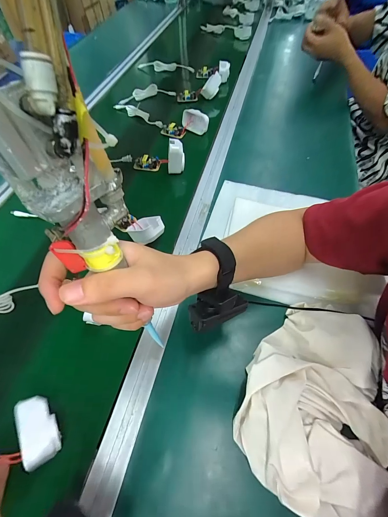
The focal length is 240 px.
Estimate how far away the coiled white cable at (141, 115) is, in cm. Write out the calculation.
Endpoints: (114, 105), (163, 126)
Real span ≈ 15.3 cm
Span in the image = √((163 − 114)² + (126 − 105)²) = 53 px
Depth = focal length × real span ÷ span in the image = 240 × 15.3 ÷ 53 = 69.3 cm
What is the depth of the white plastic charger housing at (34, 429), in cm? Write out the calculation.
Endpoints: (30, 397), (43, 464)
Real span ≈ 7.8 cm
Span in the image = √((43 − 30)² + (464 − 397)²) = 68 px
Depth = focal length × real span ÷ span in the image = 240 × 7.8 ÷ 68 = 27.5 cm
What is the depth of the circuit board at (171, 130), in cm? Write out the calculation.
Endpoints: (162, 126), (184, 135)
Real span ≈ 6.1 cm
Span in the image = √((184 − 162)² + (135 − 126)²) = 24 px
Depth = focal length × real span ÷ span in the image = 240 × 6.1 ÷ 24 = 61.0 cm
